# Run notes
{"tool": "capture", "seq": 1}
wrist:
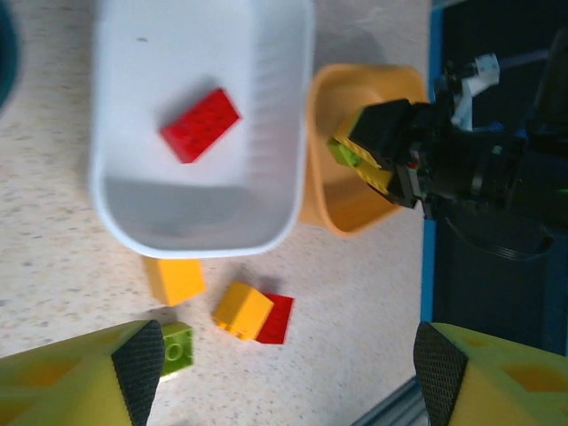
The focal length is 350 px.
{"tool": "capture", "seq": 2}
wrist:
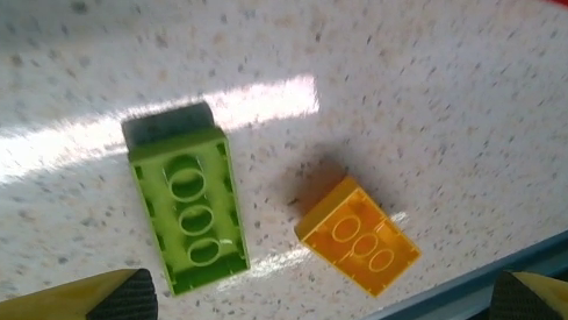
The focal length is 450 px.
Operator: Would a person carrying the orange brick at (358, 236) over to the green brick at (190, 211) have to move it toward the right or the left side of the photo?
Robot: left
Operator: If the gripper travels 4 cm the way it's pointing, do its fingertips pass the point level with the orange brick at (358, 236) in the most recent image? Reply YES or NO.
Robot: NO
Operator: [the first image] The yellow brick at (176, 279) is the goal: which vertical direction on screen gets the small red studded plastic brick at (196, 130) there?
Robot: down
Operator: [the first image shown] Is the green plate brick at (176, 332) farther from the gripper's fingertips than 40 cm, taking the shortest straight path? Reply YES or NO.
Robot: NO
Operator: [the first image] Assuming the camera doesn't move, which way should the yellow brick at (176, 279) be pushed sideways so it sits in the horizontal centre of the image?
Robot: right
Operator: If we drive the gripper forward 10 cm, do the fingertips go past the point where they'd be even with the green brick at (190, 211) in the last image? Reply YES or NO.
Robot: YES
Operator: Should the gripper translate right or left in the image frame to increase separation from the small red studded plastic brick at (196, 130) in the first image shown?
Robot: right
